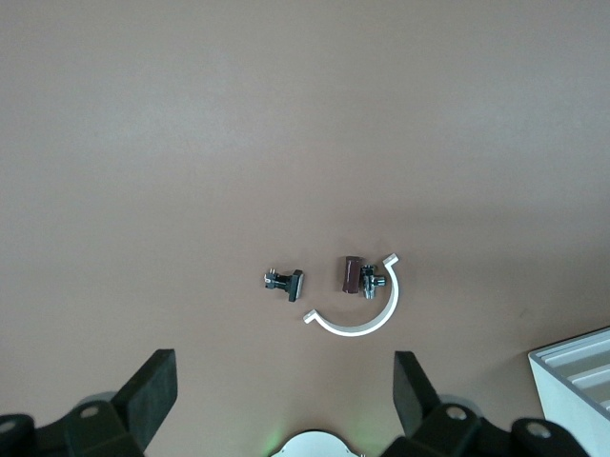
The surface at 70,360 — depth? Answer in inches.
27.2 inches.
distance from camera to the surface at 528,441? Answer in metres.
0.092 metres.
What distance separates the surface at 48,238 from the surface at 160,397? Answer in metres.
0.655 metres.
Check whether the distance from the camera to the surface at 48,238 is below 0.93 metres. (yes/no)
Yes.
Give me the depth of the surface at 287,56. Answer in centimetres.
59.2 centimetres.
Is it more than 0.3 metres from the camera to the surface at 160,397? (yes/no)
No.
